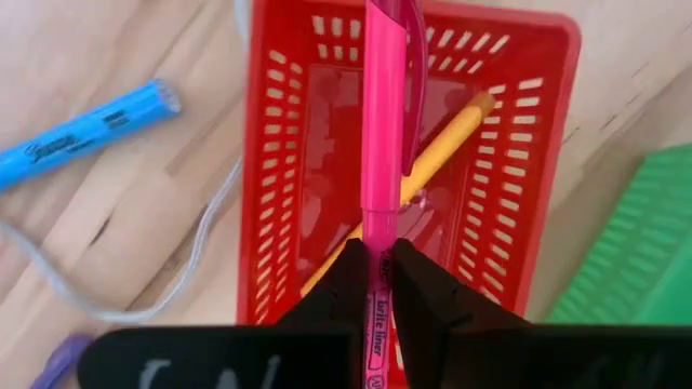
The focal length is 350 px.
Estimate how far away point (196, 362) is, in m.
0.036
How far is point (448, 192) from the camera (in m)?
0.185
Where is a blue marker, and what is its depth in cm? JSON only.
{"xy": [149, 104], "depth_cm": 16.3}
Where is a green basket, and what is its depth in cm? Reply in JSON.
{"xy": [630, 286], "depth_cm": 14.9}
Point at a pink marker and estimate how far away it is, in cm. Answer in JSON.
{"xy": [390, 161], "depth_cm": 9.6}
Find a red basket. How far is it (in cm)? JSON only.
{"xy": [503, 52], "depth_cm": 13.9}
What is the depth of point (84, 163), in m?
0.183
